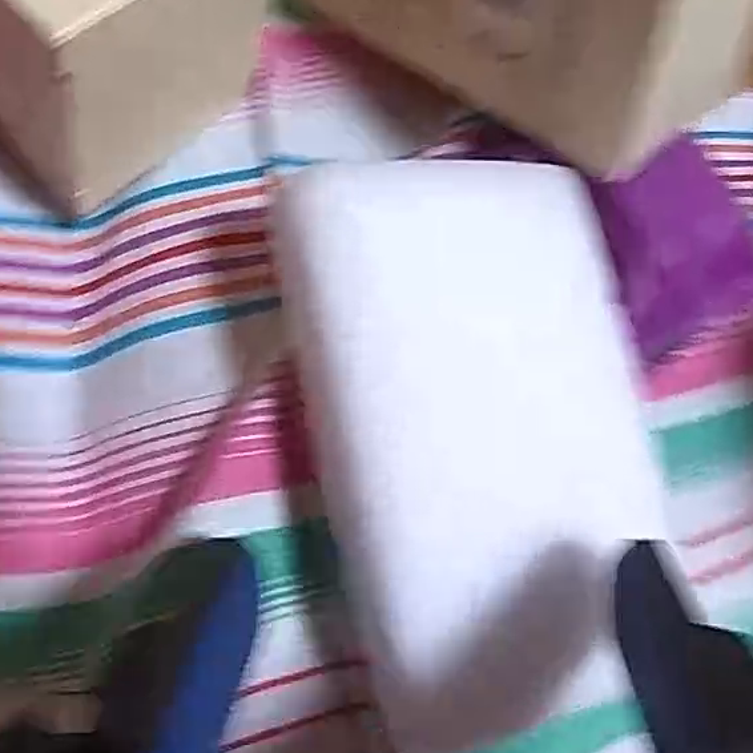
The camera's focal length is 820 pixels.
**Question:** An arm moving in from the image's right side grabs the first object it reaches horizontally. Which is it, the purple packet at (685, 240) or the white foam block at (474, 434)?
**Answer:** The purple packet

**Question:** In the picture, if the white foam block at (474, 434) slid a little to the left, would the sideways gap between the white foam block at (474, 434) and the purple packet at (685, 240) widen?
**Answer:** Yes

**Question:** If the robot collected items in top-down order as shown in the photo, which of the purple packet at (685, 240) or the white foam block at (474, 434) would be collected earlier?
**Answer:** The purple packet

